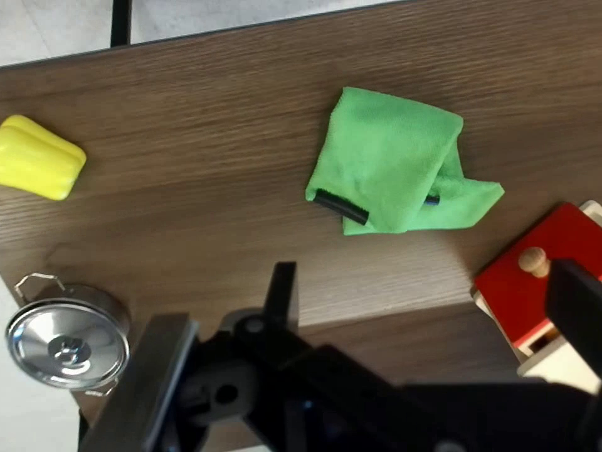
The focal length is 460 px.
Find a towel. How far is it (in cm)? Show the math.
Pixel: (389, 164)
Opposite edges: (322, 148), (492, 205)
Size in the image = sqrt((492 - 322)**2 + (205 - 148)**2) = 179 px
Actual size ~ 14.6 cm
Distance from the camera = focal length * actual size / size in the image = 460 * 14.6 / 179 = 37.5 cm
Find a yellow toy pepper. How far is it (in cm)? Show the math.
Pixel: (33, 162)
Opposite edges: (14, 187), (32, 121)
Size in the image = sqrt((32 - 14)**2 + (187 - 121)**2) = 68 px
Actual size ~ 5.0 cm
Distance from the camera = focal length * actual size / size in the image = 460 * 5.0 / 68 = 33.8 cm
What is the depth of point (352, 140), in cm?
36.4
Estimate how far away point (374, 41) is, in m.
0.348
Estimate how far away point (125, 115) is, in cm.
35.5
